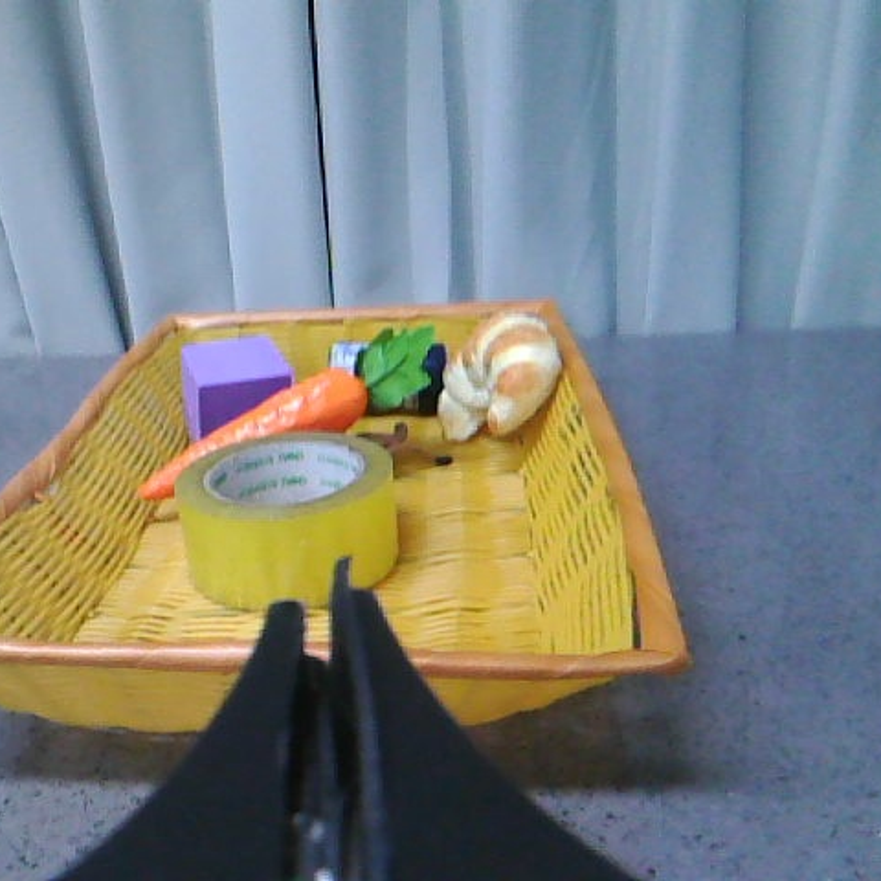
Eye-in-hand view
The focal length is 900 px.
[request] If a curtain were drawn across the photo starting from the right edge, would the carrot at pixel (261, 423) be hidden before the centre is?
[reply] no
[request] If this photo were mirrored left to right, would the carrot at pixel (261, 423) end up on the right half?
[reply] yes
